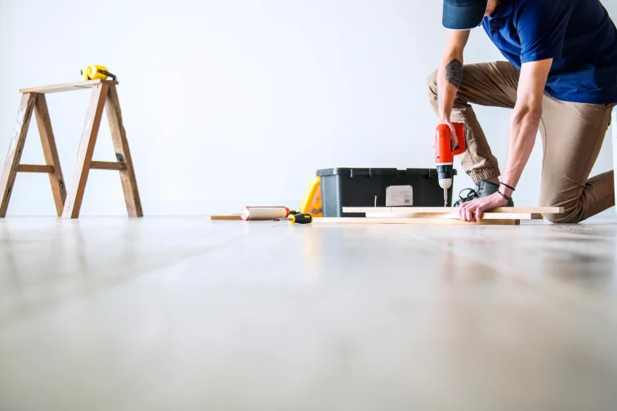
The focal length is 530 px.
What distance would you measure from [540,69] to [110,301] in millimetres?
1836

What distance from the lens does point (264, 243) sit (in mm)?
1126

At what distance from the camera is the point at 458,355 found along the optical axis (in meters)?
0.27

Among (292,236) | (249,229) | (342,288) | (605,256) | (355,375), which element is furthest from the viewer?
(249,229)

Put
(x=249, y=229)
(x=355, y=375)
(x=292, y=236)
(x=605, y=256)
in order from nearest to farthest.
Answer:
(x=355, y=375)
(x=605, y=256)
(x=292, y=236)
(x=249, y=229)

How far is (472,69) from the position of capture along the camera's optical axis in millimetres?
2503

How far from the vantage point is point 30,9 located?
173 inches

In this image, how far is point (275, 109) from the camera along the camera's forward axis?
404 centimetres

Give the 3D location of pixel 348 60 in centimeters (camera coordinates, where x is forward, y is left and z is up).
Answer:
(396, -30, 109)

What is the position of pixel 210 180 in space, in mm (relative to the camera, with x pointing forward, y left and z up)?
(4126, 761, 198)

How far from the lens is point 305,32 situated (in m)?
4.02

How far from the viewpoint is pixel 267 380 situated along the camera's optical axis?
0.77 ft

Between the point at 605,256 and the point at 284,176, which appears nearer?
the point at 605,256

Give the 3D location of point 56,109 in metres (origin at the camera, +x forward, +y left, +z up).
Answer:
(4.34, 2.07, 0.79)

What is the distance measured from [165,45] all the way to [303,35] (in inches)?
43.8

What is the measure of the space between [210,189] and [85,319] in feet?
12.5

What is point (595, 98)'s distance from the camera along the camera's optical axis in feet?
7.26

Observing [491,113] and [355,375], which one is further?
[491,113]

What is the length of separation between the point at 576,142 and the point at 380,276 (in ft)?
6.53

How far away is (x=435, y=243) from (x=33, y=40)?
175 inches

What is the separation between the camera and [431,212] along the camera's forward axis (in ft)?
6.98

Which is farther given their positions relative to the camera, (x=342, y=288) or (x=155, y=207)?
(x=155, y=207)

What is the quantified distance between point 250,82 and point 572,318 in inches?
154
